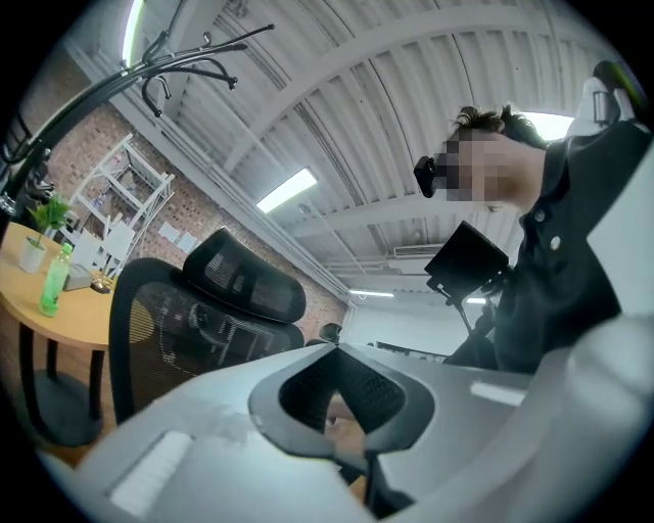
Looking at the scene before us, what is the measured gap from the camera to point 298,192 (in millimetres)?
1627

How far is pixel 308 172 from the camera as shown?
4.452 feet

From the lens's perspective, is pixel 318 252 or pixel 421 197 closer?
pixel 421 197

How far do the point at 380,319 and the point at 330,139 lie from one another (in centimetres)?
416.5

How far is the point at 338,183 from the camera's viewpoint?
2014 mm

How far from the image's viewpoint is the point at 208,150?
1.919 meters

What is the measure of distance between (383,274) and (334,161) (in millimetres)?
2361

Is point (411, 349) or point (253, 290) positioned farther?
point (411, 349)

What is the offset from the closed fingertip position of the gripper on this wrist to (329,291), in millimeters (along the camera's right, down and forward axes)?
(-17, 773, 4473)

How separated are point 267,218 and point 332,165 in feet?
4.993

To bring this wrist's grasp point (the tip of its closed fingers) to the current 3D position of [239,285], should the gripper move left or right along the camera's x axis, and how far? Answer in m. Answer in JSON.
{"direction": "left", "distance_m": 0.221}

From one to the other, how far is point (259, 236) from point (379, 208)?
2271 mm

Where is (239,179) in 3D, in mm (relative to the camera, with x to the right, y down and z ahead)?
(-1632, -1542, 2357)

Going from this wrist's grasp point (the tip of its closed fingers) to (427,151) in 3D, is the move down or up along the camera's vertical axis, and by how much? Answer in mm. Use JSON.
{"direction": "up", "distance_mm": 1233}

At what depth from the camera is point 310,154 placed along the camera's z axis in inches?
68.73

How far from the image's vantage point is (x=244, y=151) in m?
1.610

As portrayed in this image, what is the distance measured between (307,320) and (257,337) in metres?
3.744

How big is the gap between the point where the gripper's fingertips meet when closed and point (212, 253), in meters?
0.301

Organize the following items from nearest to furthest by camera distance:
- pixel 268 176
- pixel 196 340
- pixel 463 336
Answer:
pixel 196 340, pixel 268 176, pixel 463 336

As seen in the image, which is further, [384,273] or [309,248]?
[309,248]

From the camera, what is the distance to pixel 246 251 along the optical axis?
36.3 centimetres

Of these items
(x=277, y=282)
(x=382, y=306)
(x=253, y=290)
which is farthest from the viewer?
(x=382, y=306)

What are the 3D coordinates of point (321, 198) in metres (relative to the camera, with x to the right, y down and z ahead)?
(-0.136, -1.056, 2.365)

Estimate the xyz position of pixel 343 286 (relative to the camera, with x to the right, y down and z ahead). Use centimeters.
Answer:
(37.8, 60.5, 412.4)

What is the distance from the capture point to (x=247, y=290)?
35.2cm

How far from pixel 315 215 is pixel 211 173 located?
192.4 centimetres

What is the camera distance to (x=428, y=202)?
5.194 feet
